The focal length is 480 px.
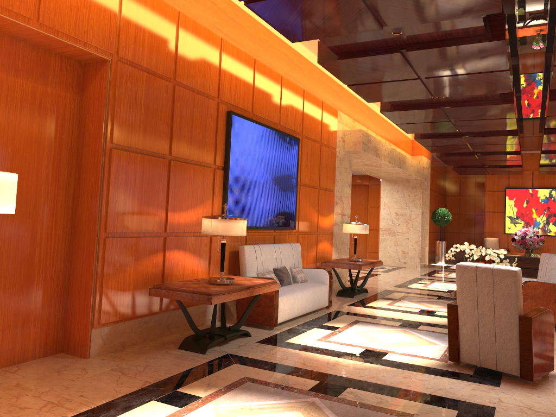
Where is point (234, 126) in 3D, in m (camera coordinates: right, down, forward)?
(-0.54, -0.78, 5.98)

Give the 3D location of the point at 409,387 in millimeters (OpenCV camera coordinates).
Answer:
(1031, 1562, 3781)

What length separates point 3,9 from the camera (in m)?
3.43

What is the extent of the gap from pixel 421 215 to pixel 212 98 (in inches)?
426

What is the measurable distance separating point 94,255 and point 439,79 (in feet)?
16.2

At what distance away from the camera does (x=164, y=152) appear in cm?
493

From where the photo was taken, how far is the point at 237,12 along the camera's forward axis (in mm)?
6150

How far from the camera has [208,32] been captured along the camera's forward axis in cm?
557

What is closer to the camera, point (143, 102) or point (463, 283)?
point (463, 283)

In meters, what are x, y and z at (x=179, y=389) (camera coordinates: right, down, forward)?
(-0.72, 1.47, 3.52)

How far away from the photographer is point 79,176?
4.37 metres

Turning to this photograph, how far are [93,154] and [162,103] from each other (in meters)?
0.93

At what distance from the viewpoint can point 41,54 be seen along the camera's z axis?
4.09m

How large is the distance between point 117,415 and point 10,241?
173 centimetres

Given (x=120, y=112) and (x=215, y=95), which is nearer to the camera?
(x=120, y=112)

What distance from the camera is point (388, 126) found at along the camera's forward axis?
41.7 feet

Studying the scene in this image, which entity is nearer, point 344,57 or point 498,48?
point 498,48

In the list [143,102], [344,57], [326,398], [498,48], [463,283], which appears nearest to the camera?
[326,398]

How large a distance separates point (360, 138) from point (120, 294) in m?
6.39

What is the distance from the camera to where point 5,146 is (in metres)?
3.82

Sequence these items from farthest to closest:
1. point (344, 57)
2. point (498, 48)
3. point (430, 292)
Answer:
point (430, 292) > point (344, 57) > point (498, 48)

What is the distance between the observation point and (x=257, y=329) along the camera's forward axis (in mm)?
5530

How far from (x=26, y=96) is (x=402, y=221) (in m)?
12.9
